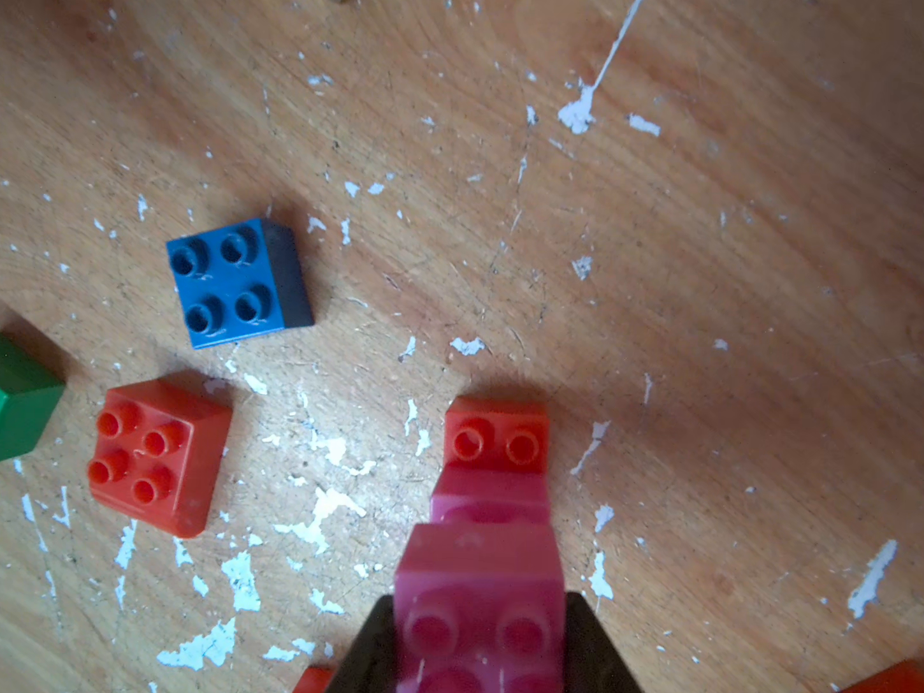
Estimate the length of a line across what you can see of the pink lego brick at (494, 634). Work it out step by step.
True size: about 2.7 cm
Edges: (397, 633), (562, 636)
Size in pixels = sqrt((562 - 397)^2 + (636 - 633)^2) = 165 px
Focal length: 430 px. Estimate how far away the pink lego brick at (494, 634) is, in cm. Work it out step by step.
Distance from the camera = focal length * true size / size in pixels = 430 * 2.7 / 165 = 7.0 cm
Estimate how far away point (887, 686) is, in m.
0.144
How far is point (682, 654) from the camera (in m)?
0.154
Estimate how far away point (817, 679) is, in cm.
15.1
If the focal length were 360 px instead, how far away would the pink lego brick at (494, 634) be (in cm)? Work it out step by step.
Distance from the camera = focal length * true size / size in pixels = 360 * 2.7 / 165 = 5.9 cm
